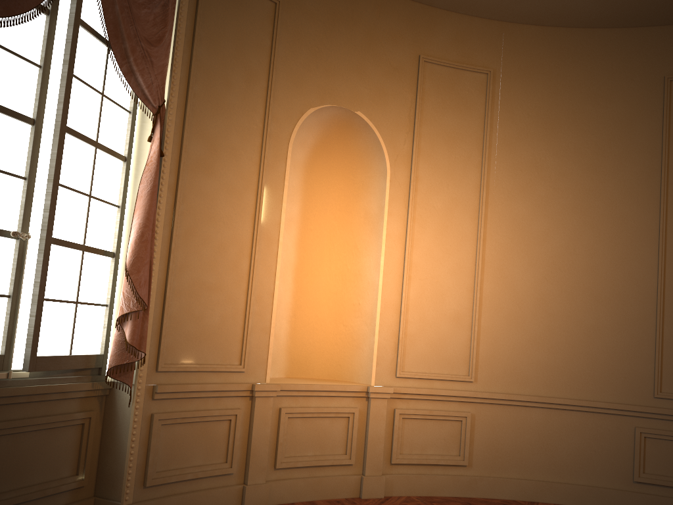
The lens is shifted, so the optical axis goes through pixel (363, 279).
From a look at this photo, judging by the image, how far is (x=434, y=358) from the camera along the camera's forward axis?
5.00 m

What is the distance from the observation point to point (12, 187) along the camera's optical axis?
305 cm

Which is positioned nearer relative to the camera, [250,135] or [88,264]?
[88,264]

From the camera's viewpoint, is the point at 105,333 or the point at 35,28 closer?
the point at 35,28

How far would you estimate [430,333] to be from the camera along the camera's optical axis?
5.01 meters

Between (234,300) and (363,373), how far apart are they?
135cm

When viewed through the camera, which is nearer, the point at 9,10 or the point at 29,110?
the point at 9,10

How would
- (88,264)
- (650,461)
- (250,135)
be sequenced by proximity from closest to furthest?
(88,264) < (250,135) < (650,461)

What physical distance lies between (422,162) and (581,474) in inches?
118

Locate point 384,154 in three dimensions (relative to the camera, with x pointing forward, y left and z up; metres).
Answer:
(4.97, -0.18, 1.07)

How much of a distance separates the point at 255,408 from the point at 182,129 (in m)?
1.99

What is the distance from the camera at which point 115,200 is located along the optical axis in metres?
3.68

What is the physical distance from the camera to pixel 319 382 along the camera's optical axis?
4753 millimetres

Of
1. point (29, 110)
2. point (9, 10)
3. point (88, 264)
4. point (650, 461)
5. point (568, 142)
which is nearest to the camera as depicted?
point (9, 10)

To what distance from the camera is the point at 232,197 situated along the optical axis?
163 inches

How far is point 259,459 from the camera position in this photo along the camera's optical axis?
4.21 m

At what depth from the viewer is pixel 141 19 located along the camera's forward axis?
356 centimetres

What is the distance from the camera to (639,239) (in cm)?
509

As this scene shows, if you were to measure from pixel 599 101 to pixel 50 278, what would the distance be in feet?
15.3

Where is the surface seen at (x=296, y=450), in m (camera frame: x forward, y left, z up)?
(4.46, 0.51, -1.31)

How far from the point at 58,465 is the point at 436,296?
10.1 ft

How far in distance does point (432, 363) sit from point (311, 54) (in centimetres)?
273

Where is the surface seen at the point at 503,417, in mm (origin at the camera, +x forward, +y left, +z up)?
(5056, -1212, -1200)
